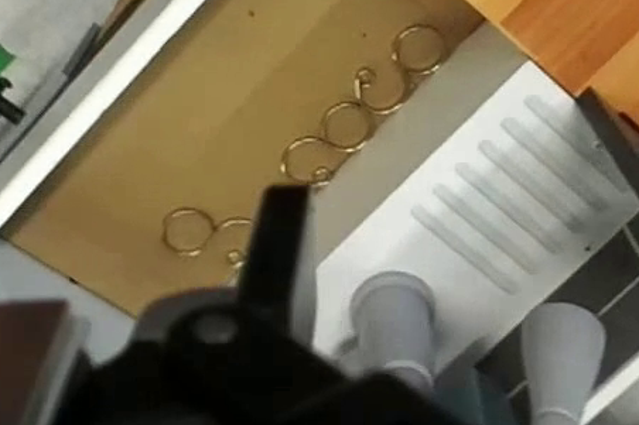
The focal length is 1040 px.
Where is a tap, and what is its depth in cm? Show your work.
Pixel: (564, 352)
Opposite edges: (526, 381), (595, 381)
Apparent size = 595 − 526 = 69 px
Actual size ≈ 3.7 cm
Depth = focal length × actual size / apparent size = 1040 × 3.7 / 69 = 55.8 cm
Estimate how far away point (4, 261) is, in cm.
67.5
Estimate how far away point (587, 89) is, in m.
0.542
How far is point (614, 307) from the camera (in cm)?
58.5
